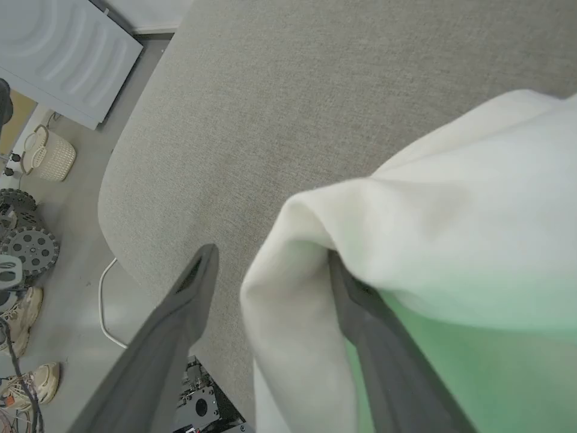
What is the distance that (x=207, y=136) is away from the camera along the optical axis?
0.263 metres

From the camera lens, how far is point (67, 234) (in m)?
1.140

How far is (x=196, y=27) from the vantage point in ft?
1.126

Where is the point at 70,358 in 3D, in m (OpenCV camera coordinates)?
(-0.694, 0.451, 0.892)

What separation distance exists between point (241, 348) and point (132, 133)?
0.939 feet

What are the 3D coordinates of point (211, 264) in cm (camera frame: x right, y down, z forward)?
(-2.5, 1.6, 9.7)

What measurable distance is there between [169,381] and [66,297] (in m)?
1.240

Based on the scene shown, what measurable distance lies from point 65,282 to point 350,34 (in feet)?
4.136

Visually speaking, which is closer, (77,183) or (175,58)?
(175,58)

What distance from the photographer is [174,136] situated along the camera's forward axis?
0.293 m

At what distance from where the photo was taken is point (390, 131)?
0.173 metres

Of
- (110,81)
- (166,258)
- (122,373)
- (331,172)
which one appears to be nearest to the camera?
(122,373)

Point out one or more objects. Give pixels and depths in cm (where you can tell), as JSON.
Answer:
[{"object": "floor", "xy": [73, 181], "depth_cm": 124.6}, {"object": "pale basket", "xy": [45, 156], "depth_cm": 122.4}, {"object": "garment", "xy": [493, 199]}]

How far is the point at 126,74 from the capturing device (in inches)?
48.79

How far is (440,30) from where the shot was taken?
0.580 feet

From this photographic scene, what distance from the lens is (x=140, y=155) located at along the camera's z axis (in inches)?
12.52

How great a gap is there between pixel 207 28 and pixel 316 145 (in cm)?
23.9

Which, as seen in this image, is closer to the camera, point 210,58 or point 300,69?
point 300,69
